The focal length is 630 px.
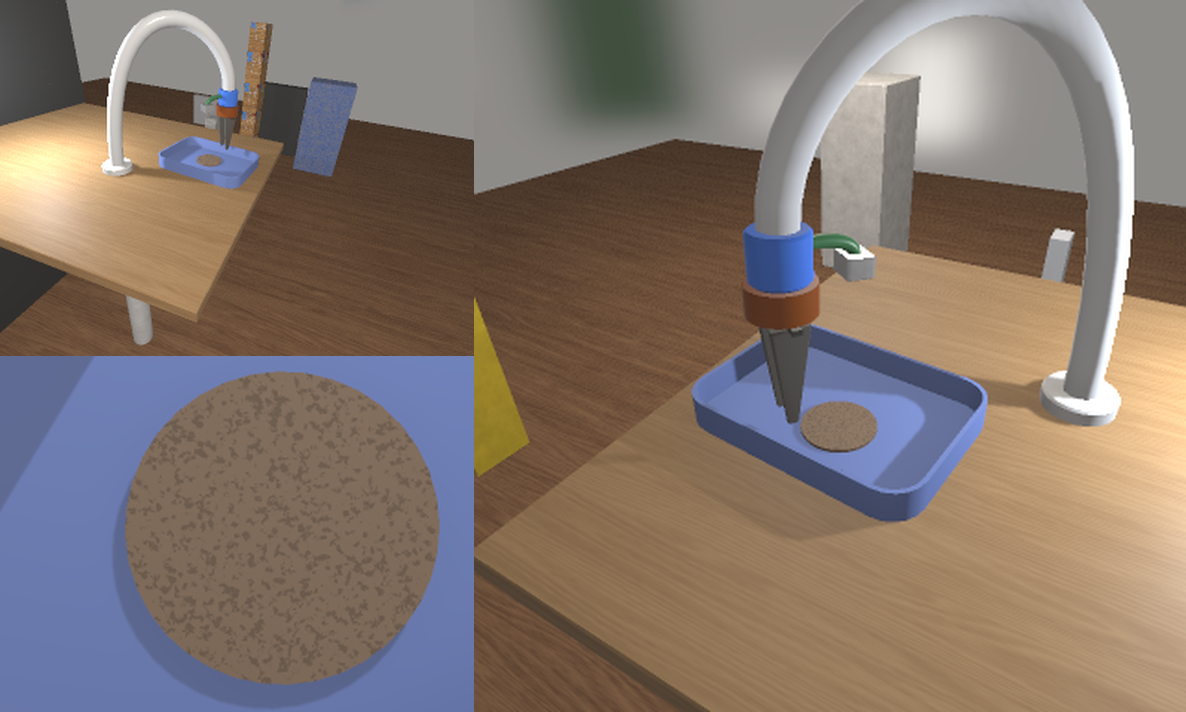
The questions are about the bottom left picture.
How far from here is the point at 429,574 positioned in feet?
0.589

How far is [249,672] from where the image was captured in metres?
0.183

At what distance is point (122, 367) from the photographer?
0.582 feet

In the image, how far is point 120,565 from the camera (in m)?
0.184

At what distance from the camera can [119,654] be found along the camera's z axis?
0.614ft

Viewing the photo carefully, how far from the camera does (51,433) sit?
7.07 inches
